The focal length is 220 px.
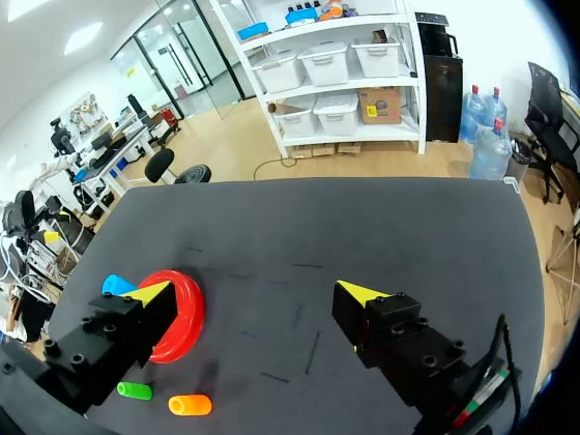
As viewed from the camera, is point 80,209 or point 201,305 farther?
point 80,209

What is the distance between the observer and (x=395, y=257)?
0.27 meters

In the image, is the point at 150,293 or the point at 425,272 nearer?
the point at 150,293

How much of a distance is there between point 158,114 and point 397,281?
173.20 inches

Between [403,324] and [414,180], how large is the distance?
33.5cm

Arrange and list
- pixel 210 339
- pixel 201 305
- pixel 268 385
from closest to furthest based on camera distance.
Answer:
1. pixel 268 385
2. pixel 210 339
3. pixel 201 305

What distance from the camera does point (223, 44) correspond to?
268.7 cm

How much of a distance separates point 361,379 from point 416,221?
0.23 m

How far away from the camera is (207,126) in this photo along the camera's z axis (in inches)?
116.76

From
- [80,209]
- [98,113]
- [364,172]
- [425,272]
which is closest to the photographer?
[425,272]

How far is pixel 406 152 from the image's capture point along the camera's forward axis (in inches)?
55.69

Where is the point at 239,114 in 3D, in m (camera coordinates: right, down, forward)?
(-0.694, -1.488, 2.853)

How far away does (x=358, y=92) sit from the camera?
1285mm

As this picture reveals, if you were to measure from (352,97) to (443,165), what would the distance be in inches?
31.69

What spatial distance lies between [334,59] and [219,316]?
1.32m

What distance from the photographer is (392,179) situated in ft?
1.16

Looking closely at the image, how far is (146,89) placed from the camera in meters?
3.44

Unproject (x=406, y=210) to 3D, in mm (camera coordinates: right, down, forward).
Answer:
(182, -9, 307)

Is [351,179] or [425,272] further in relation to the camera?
[351,179]

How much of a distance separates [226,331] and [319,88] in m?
1.37

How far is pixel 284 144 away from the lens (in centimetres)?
166.1

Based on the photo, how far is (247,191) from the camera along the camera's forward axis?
17.86 inches

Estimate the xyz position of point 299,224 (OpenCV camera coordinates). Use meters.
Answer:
(0.016, 0.011, 0.357)
